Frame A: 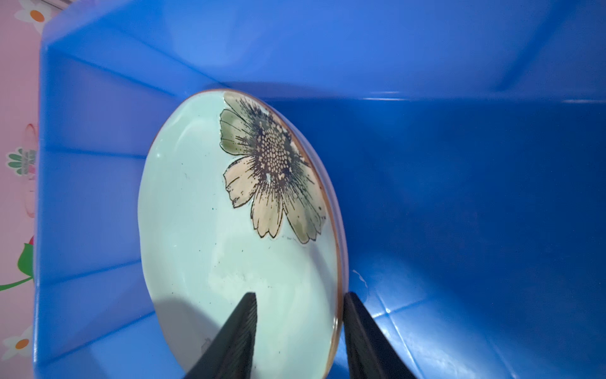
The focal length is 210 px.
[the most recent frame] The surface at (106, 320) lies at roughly 193 mm from the camera.
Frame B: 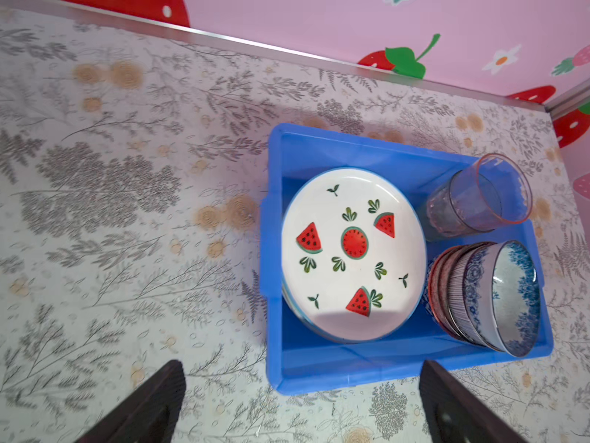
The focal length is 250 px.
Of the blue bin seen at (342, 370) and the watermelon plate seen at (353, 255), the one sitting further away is the watermelon plate.
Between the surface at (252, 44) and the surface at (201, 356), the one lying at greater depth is the surface at (252, 44).
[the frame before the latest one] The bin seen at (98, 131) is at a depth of 167 mm.
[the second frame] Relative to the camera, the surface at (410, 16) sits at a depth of 400 mm.
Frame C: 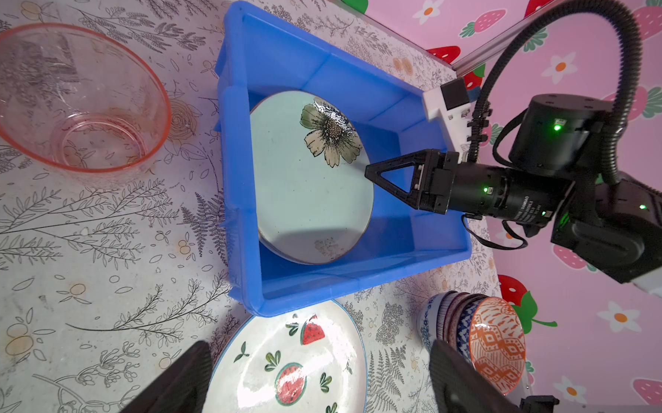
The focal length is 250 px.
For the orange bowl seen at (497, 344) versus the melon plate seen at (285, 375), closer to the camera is the melon plate.
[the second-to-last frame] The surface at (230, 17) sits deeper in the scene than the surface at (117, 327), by 115 mm.
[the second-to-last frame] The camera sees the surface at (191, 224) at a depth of 315 mm.
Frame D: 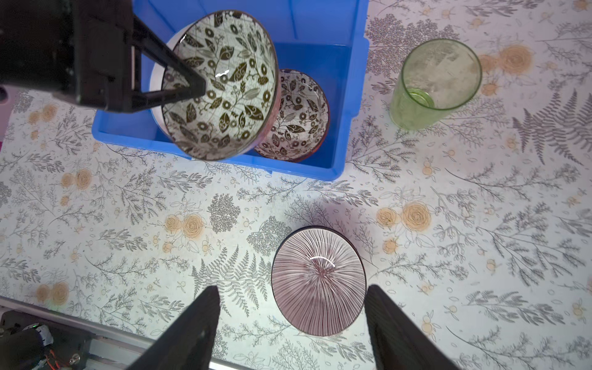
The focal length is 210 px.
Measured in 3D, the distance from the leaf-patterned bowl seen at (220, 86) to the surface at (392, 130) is 257 mm.
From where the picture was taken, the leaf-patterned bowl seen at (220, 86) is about 222 mm away.
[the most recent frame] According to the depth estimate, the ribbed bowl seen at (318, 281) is 291 mm from the camera.
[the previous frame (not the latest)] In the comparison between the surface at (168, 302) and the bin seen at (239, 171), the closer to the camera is the bin seen at (239, 171).
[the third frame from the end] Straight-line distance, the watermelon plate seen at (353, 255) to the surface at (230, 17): 375 mm.
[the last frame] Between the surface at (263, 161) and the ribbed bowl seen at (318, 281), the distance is 174 mm.
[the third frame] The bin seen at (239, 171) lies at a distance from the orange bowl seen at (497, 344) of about 452 mm.
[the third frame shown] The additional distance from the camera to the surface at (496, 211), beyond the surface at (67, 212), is 97 mm.
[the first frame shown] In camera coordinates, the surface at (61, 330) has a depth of 170 mm.
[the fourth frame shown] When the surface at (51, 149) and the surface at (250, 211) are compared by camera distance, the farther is the surface at (51, 149).
